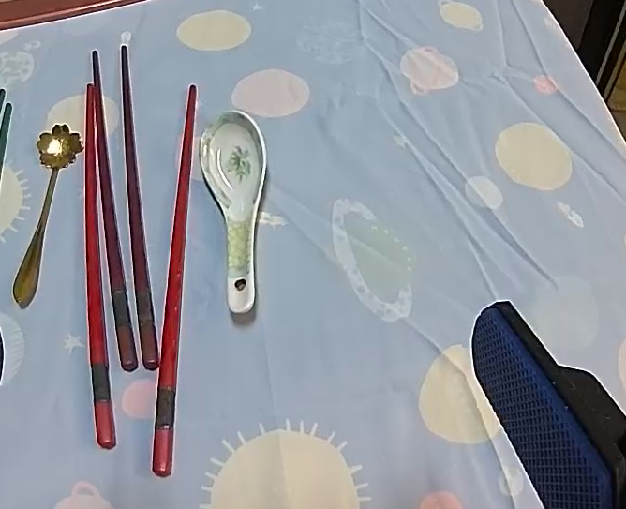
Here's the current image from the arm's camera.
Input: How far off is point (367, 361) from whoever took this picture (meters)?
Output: 0.264
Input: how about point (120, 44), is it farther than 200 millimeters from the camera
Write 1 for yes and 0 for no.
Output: 1
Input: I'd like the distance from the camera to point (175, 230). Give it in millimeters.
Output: 296
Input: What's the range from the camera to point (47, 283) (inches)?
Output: 10.9
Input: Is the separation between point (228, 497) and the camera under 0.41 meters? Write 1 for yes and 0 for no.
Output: 1
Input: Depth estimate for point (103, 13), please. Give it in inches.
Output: 15.9
